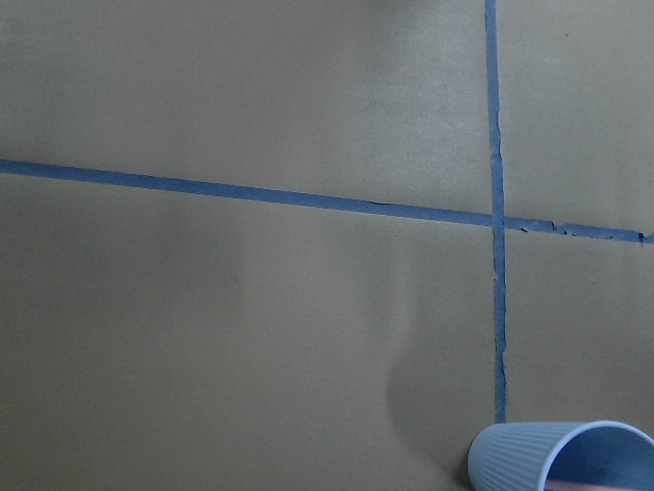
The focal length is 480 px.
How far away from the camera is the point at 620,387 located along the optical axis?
36.2 centimetres

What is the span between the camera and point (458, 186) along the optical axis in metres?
0.380

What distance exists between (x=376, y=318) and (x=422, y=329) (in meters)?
0.035

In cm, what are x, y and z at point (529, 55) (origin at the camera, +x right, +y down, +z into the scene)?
(17.8, -17.0, 41.8)

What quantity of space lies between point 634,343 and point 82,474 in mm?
408

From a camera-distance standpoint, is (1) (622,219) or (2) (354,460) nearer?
(2) (354,460)

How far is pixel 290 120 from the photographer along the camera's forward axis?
1.221ft

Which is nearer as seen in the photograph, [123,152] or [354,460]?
[354,460]

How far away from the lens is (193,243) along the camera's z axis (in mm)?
340

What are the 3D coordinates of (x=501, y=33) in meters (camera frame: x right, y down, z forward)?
(0.154, -0.190, 0.419)

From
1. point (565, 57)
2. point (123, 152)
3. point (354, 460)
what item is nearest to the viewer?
point (354, 460)

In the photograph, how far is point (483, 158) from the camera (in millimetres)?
389

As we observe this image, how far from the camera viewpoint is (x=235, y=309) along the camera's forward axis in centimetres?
33.4

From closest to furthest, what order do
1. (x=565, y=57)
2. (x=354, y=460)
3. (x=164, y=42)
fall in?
1. (x=354, y=460)
2. (x=164, y=42)
3. (x=565, y=57)

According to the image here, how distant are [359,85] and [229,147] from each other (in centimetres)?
11.8

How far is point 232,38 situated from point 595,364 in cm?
38.2

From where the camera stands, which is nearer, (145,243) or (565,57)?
(145,243)

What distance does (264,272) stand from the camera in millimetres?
343

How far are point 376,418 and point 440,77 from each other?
0.913ft

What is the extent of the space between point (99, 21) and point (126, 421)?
0.977 feet

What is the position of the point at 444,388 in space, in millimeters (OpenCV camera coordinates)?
(84, 101, 343)

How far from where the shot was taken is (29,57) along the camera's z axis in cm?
35.3

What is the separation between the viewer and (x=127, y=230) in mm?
336
